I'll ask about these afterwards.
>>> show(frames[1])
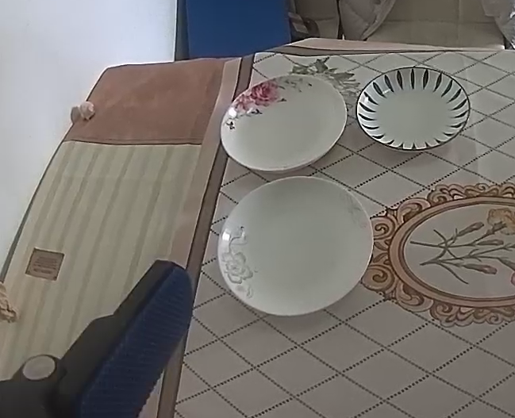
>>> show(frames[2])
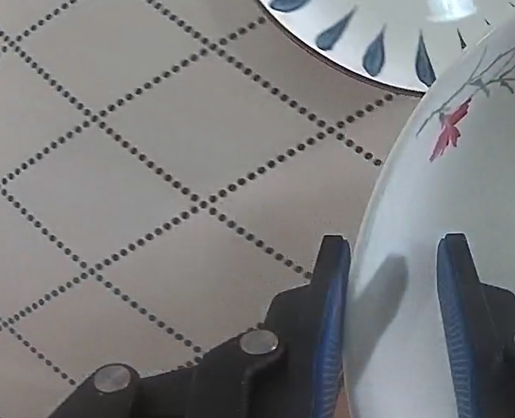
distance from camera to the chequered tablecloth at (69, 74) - 20.9 cm
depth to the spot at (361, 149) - 20.2 cm
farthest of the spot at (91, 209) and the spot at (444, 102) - The spot at (91, 209)
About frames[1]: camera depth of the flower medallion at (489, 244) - 58.5 cm
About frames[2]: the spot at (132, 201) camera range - 21.1 cm
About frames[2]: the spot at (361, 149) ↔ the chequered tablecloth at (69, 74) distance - 13.8 cm
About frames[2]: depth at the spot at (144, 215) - 21.1 cm
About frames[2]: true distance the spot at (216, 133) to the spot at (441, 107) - 11.7 cm
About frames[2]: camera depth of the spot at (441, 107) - 10.7 cm
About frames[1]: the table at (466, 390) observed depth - 50.0 cm
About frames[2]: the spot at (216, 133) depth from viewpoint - 20.6 cm
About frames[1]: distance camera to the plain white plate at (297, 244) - 66.7 cm
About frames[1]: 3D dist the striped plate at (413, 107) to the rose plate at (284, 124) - 21.4 cm
